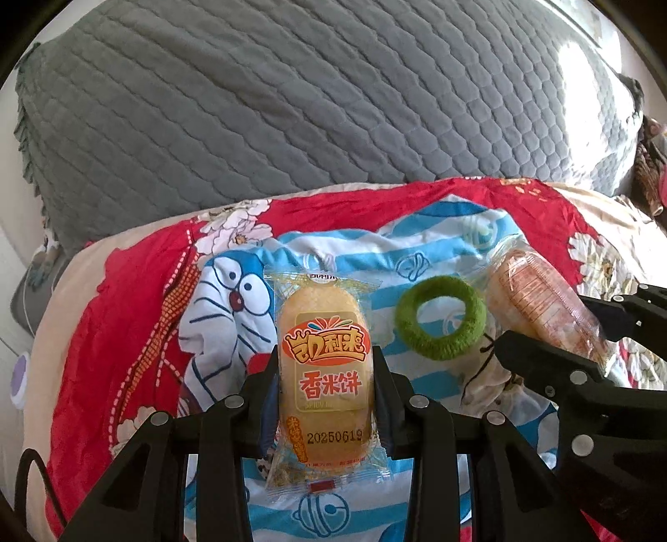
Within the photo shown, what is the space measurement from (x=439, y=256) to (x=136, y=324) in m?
0.320

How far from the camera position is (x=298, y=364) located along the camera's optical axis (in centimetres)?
9.7

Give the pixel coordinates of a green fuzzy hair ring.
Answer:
(439, 316)

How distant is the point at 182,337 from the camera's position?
174 mm

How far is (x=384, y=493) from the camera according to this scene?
5.05 inches

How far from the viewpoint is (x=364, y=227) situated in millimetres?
302

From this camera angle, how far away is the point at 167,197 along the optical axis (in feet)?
1.242

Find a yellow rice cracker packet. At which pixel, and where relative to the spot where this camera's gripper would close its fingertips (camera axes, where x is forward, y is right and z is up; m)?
(325, 358), offset (-0.034, -0.002, 0.006)

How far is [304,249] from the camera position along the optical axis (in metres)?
0.230

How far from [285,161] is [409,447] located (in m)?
0.425

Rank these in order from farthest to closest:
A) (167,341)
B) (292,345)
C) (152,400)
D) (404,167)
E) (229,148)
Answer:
(404,167) > (229,148) > (167,341) > (152,400) > (292,345)

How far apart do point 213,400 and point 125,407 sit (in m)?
0.113

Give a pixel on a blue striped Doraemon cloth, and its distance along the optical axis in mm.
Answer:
[225, 316], 190 mm

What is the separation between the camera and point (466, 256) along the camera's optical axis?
0.718 feet

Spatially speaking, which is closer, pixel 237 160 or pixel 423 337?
pixel 423 337

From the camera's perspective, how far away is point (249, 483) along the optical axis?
0.130 m

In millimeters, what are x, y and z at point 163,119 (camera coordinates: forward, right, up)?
(289, -273, 267)

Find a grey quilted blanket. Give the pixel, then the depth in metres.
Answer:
(291,104), 0.327 metres

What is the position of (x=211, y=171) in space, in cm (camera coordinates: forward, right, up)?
(37.2, -20.2, 19.0)

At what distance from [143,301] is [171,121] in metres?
0.292

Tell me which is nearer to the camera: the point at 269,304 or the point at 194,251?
the point at 269,304
